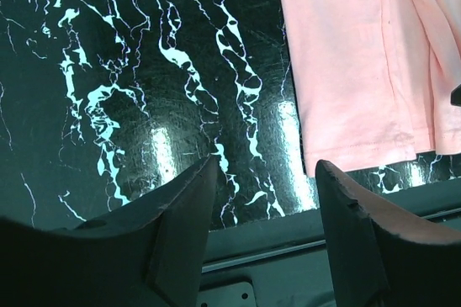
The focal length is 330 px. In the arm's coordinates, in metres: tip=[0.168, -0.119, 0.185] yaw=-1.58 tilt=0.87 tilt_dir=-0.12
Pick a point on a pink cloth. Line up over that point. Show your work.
Pink cloth: pixel (388, 28)
Where the gripper would land: (244, 146)
Offset right in the picture ≈ 0.148 m
Offset up in the picture ≈ 0.124 m
Picture right, in the arm's axes = (cos(yaw), sin(yaw)) = (cos(-1.58), sin(-1.58)) = (-0.009, -1.000)
Picture up, in the arm's axes = (-sin(yaw), cos(yaw)) = (1.000, -0.009)
Move = offset right * picture right + offset up * picture up = 0.148 * (-0.009, -1.000) + 0.124 * (1.000, -0.009) = (0.123, -0.149) m
New position = tip + move = (0.168, -0.119) + (0.123, -0.149) = (0.291, -0.268) m
Length of the move = sqrt(0.123^2 + (-0.149)^2) = 0.193 m
Lined up before moving (within 0.02 m)? 0.193 >= 0.02, so no
